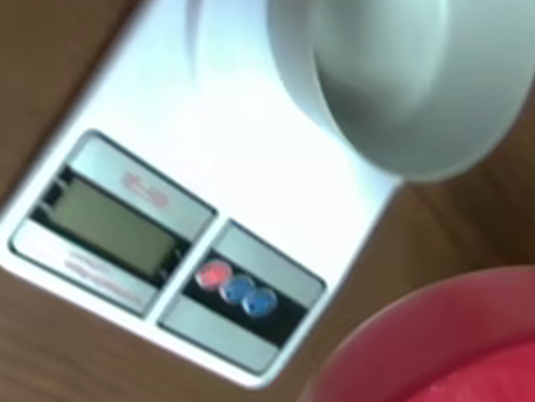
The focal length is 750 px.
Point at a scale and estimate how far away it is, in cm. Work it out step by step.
Position in the image: (188, 218)
Edges: (144, 1), (407, 175)
Size in pixels = sqrt((407 - 144)**2 + (175 - 1)**2) = 315 px
Real size ~ 11.9 cm
Depth = focal length * real size / size in pixels = 750 * 11.9 / 315 = 28.3 cm
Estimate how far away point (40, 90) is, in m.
0.284
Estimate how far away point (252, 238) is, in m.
0.327
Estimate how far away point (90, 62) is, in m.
0.293
